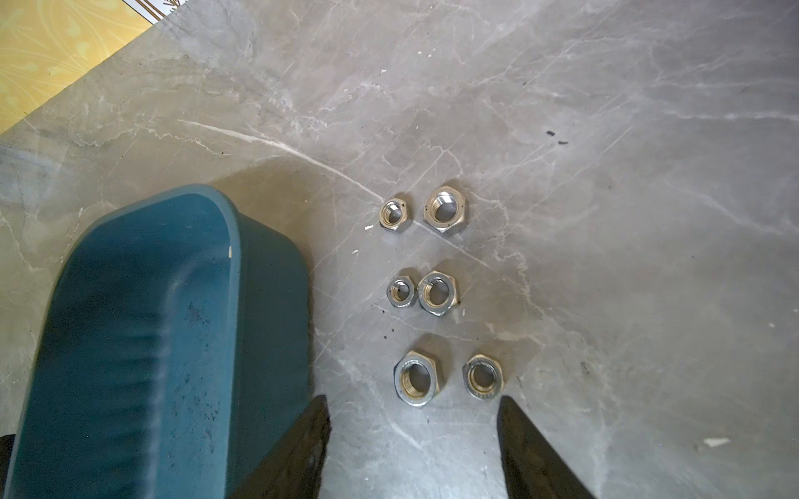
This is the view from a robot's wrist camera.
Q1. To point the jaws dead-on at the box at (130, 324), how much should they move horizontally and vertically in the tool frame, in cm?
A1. Left 20.6 centimetres; down 5.0 centimetres

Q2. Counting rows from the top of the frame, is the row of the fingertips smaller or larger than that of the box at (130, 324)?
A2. Larger

